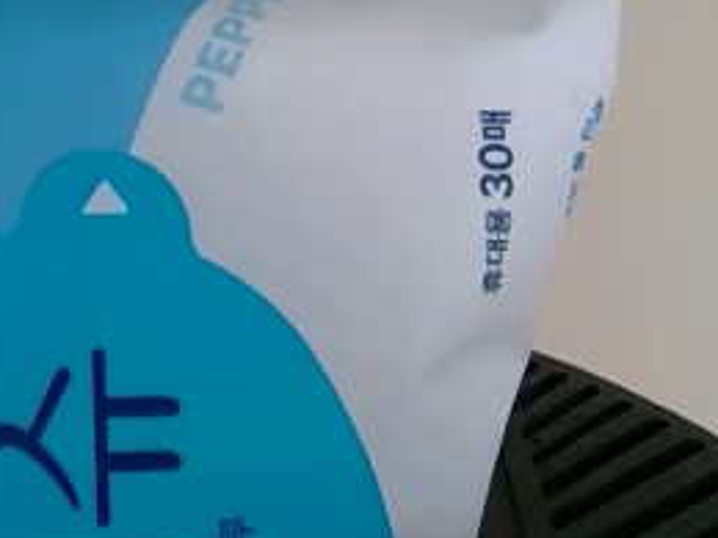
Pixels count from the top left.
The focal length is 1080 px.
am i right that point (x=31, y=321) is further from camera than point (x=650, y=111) no
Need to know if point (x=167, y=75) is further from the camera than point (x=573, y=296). no
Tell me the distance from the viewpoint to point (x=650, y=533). 0.090 m
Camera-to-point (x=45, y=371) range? 0.080 m
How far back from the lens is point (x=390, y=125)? 0.084 m
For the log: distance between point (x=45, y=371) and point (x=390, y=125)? 0.032 m
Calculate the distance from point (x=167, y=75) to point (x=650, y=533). 0.053 m
